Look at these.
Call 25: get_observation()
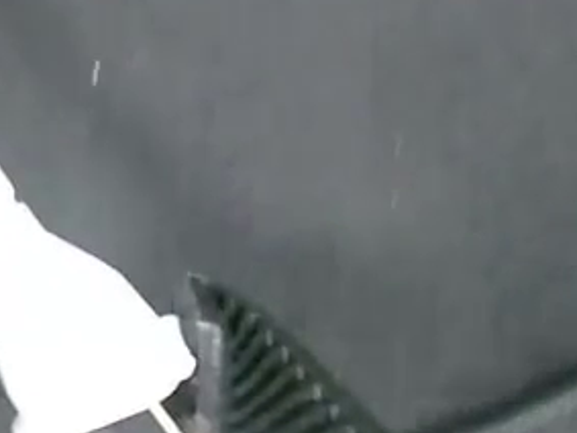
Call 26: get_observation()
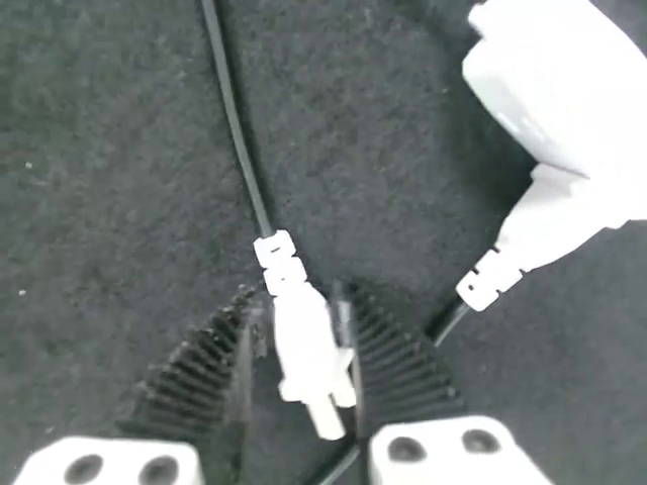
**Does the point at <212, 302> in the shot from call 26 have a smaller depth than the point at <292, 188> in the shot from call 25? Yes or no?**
yes

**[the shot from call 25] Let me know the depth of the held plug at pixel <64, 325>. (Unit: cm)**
11.8

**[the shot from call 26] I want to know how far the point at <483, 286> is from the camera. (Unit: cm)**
11.7

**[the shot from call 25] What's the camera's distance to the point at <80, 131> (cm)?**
14.6

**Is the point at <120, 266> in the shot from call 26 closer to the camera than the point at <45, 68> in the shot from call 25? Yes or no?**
yes

